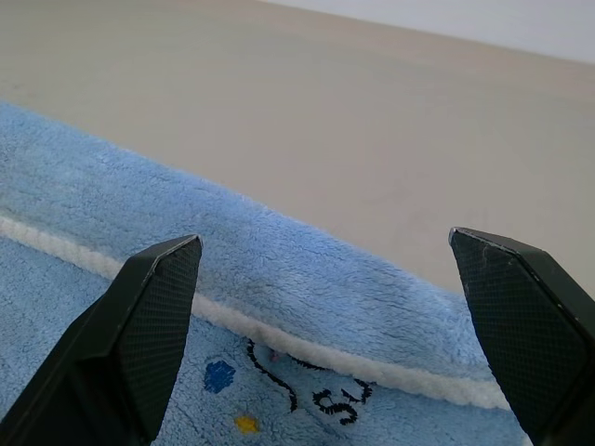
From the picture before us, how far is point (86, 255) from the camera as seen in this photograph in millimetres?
146

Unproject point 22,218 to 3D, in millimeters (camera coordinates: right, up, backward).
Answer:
(-121, 2, -162)

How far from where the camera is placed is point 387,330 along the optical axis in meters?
0.122

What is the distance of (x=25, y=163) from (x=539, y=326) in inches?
9.22

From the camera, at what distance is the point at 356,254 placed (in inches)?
5.69

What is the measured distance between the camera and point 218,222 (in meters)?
0.161

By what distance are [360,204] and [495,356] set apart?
0.106m

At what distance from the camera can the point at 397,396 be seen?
111 mm

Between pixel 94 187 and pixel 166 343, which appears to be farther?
pixel 94 187

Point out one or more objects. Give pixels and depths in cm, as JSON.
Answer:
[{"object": "white edging", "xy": [307, 348], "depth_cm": 11.8}]

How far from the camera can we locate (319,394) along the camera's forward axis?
112mm

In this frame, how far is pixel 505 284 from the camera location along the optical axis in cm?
7.8

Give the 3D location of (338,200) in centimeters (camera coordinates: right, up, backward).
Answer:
(2.3, 1.1, -18.2)

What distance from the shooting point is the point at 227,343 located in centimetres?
12.2

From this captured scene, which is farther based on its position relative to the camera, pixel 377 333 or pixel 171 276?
pixel 377 333

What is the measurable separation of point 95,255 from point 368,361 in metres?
0.111

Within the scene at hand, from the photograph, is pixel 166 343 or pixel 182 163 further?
pixel 182 163

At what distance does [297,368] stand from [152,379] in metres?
0.059
